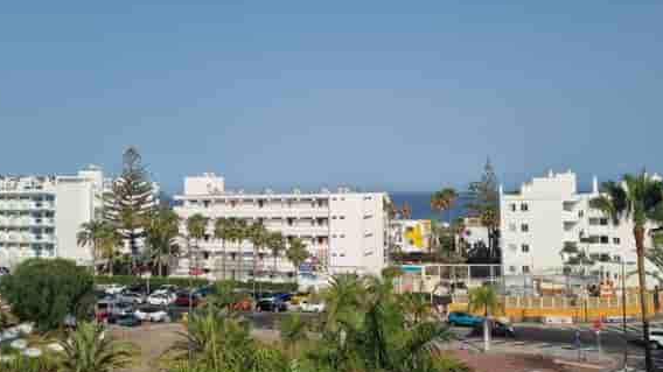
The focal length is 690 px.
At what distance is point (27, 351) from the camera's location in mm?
29458

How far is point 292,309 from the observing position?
5924cm

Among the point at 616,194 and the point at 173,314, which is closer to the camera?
the point at 616,194

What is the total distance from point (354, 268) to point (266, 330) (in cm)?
2993

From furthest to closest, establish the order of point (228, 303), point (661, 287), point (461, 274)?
point (461, 274)
point (661, 287)
point (228, 303)

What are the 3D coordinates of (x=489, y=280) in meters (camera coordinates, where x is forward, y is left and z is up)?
(64.18, -14.73, -8.81)

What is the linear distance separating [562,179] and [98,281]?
5310cm

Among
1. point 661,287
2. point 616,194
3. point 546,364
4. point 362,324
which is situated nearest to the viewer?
point 362,324

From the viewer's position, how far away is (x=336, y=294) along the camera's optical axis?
1936cm

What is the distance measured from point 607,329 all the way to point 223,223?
43536mm

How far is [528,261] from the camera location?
73.3m

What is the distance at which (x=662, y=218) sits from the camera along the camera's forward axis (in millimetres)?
27190

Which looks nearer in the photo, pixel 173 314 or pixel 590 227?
pixel 173 314

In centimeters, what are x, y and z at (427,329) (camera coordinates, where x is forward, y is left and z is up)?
(1268, -176, -263)

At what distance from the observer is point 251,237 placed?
245ft

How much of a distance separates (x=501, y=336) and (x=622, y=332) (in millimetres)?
8260

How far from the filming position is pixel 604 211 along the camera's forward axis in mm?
29557

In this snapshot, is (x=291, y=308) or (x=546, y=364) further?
(x=291, y=308)

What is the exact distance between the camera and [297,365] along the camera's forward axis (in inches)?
455

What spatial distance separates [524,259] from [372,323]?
64.4 m

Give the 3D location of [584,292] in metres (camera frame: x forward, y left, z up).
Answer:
(59.73, -22.03, -9.28)

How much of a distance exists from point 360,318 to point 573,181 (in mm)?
69219

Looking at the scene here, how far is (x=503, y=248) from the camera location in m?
74.4
